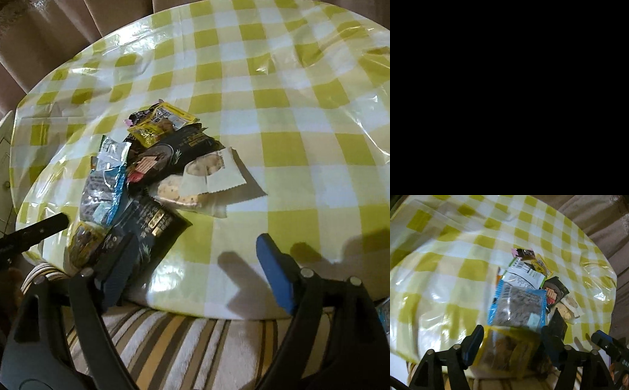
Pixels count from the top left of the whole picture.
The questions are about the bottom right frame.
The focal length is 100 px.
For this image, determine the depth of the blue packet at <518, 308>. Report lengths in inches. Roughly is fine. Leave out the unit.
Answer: 6
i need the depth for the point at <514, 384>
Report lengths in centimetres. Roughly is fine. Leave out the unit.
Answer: 11
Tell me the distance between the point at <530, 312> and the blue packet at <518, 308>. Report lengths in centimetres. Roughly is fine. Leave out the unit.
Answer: 2
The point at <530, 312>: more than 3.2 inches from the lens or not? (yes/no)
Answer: yes
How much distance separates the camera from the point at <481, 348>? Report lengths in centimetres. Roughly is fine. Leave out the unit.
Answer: 13
